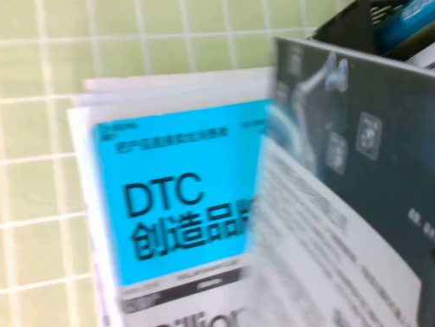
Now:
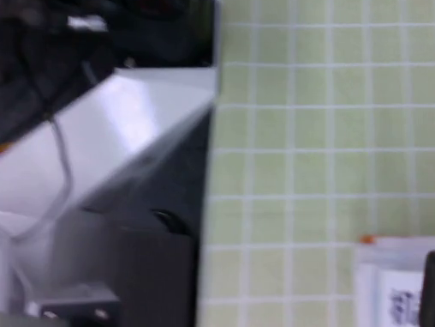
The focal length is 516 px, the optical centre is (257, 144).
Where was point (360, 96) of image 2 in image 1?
out of view
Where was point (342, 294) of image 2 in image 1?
[64, 149]
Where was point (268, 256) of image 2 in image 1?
out of view
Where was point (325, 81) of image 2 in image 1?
out of view
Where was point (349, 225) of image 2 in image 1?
[70, 73]
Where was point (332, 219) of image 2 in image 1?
[48, 67]
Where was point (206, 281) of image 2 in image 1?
out of view
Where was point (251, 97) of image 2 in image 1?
out of view
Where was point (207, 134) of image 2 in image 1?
out of view
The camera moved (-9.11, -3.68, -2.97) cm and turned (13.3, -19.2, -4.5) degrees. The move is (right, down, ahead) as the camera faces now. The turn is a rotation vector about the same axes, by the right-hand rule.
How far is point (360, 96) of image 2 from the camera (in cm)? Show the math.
In image 1: out of view, so can't triangulate
Depth by eye ~ 53.8 cm
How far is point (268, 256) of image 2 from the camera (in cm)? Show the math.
In image 1: out of view, so can't triangulate
Depth by eye ~ 48.0 cm
